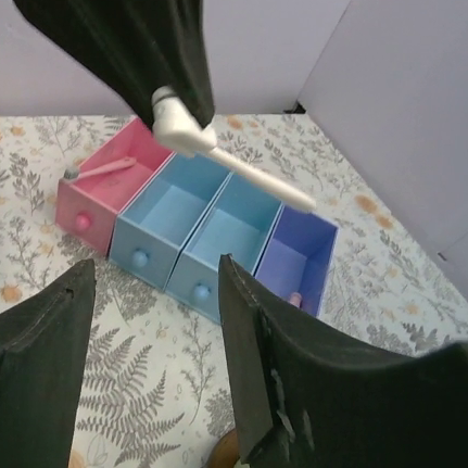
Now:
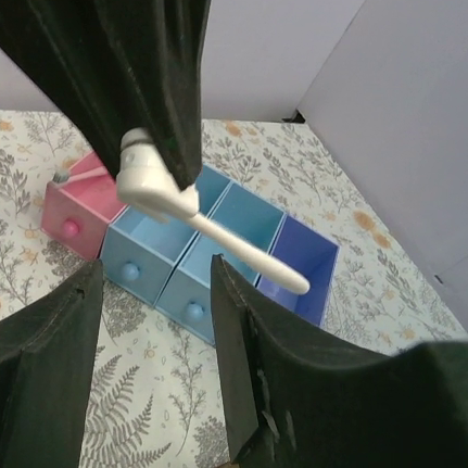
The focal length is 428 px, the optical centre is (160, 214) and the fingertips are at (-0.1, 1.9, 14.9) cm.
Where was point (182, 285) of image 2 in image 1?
[189, 268]
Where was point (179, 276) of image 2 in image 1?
[185, 260]
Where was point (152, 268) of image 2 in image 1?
[160, 254]
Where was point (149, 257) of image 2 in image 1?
[156, 244]
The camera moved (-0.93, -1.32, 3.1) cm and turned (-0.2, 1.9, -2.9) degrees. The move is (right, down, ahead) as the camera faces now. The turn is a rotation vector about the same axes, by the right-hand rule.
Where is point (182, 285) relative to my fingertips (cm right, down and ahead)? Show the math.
In image 1: (189, 268)
Lens distortion: small
With the camera's turn undone = (189, 268) rotated by (0.2, -1.9, 2.9) degrees = (172, 267)
Disparity in y = 267 − 285 = -18 px
Pixels from centre = 267 − 214 = 53 px
Depth = (focal length × move down − pixels from centre × move ahead) ÷ disparity = (428 × (-1.32) − 53 × 3.1) ÷ (-18) = (-564.96 − 164.3) ÷ (-18) = -729.26 ÷ (-18) = 40.5 cm
Right of the camera = (x − centre x) × depth ÷ focal length = (182 − 160) × 40.5 ÷ 428 = 2.1 cm
Down from the camera = (y − centre y) × depth ÷ focal length = (285 − 214) × 40.5 ÷ 428 = 6.7 cm
Offset = (right, down, depth) − fingertips = (2.1, 6.7, 40.5) − (-0.1, 1.9, 14.9) = (2.2, 4.8, 25.6) cm
Between the fingers? no
